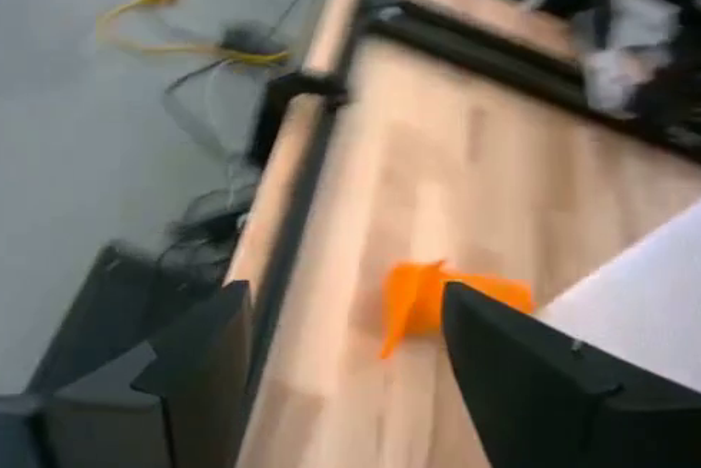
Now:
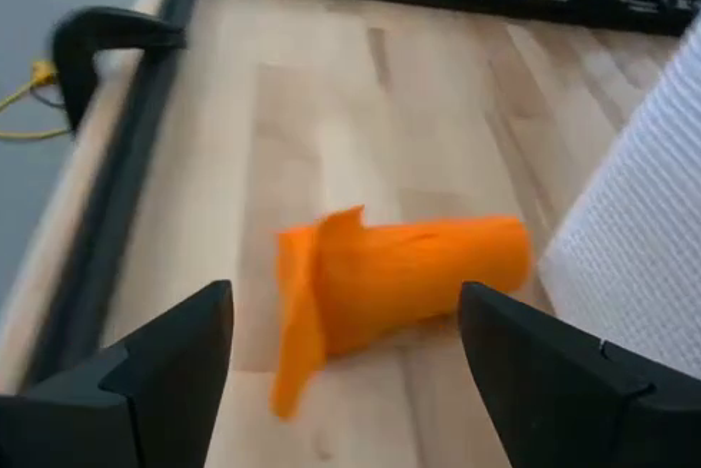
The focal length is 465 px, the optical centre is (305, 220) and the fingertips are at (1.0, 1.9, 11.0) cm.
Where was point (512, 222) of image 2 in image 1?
[524, 287]
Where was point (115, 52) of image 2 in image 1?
[299, 95]
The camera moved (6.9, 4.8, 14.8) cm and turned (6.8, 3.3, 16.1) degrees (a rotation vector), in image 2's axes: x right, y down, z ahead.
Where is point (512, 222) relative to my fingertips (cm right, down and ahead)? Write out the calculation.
In image 1: (524, 287)
Lens distortion: small
Without the rotation = (524, 287) rotated by (-6.8, -3.3, -16.1) degrees = (513, 282)
Parallax in y = 282 - 222 = 60 px
Pixels from centre = 282 - 220 = 62 px
Depth = (focal length * move down - pixels from centre * move ahead) / parallax = (465 * 4.8 - 62 * 14.8) / 60 = (2232 - 917.6) / 60 = 1314.4 / 60 = 21.9 cm
Right of the camera = (x - centre x) * depth / focal length = (512 - 305) * 21.9 / 465 = 9.7 cm
Down from the camera = (y - centre y) * depth / focal length = (222 - 220) * 21.9 / 465 = 0.1 cm
Offset = (right, down, depth) - fingertips = (9.7, 0.1, 21.9) - (1.0, 1.9, 11.0) = (8.7, -1.8, 10.9) cm
Between the fingers? no
